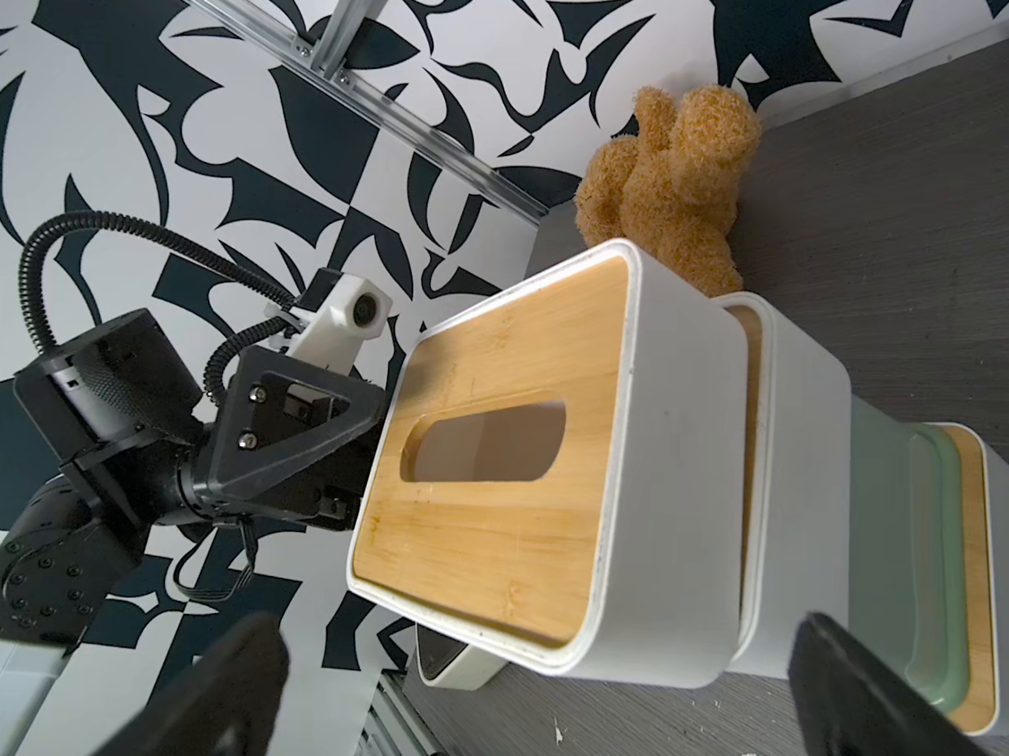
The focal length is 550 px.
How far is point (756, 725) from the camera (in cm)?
39.3
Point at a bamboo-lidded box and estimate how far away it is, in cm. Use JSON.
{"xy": [549, 523], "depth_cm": 16.1}
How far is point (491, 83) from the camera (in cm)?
74.2
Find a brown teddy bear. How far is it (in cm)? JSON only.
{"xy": [657, 195], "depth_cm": 56.5}
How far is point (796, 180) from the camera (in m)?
0.54
